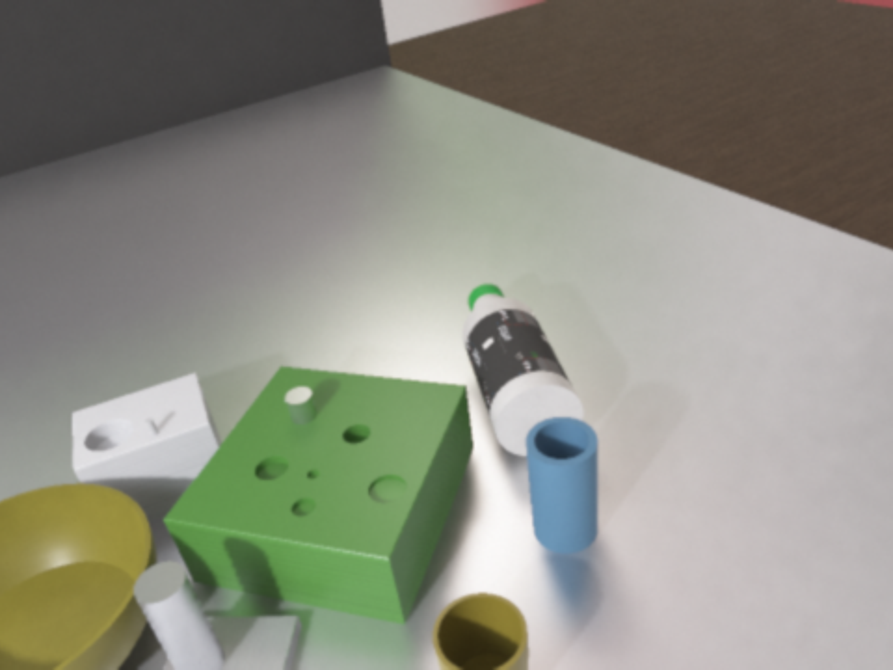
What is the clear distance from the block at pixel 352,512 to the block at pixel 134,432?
0.014 m
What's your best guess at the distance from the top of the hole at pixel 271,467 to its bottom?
0.006 m
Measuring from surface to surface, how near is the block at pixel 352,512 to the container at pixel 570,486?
0.054 m
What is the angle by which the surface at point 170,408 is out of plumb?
90 deg
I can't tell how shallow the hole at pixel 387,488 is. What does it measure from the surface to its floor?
0.004 m
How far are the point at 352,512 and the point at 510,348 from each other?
0.164 m
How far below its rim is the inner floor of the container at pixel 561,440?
0.069 m
